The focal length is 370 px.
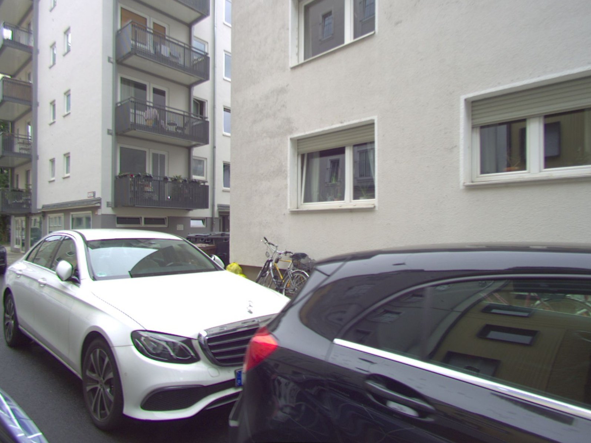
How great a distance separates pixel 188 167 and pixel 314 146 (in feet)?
36.6

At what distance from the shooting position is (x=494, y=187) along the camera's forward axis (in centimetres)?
486

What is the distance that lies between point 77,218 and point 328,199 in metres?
13.6

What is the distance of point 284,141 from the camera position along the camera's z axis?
7493 millimetres

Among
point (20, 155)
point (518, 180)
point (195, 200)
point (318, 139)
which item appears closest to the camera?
point (518, 180)

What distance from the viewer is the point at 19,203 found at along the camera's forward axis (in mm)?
21136

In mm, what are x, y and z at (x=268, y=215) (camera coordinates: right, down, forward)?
(-569, -126, 7779)

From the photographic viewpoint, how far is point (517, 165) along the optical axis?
4.91 metres

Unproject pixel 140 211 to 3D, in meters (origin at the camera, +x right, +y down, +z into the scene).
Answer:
(-6.40, -0.41, 15.26)

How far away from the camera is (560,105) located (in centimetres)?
450

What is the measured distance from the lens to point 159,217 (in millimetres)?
15873

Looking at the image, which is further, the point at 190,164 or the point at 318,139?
the point at 190,164

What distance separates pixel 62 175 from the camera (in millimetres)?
16971

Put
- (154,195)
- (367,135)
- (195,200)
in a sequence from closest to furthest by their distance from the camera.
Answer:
(367,135) < (154,195) < (195,200)

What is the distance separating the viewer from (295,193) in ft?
24.5

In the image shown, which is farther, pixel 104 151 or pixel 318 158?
pixel 104 151

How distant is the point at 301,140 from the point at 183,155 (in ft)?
35.4

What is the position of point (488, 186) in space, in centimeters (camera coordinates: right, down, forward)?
(257, -45, 491)

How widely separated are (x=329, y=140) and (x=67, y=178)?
1451 cm

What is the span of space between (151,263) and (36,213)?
61.0 ft

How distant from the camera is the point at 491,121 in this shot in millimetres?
5051

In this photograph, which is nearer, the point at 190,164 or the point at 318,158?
the point at 318,158

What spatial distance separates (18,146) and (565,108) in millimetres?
24072
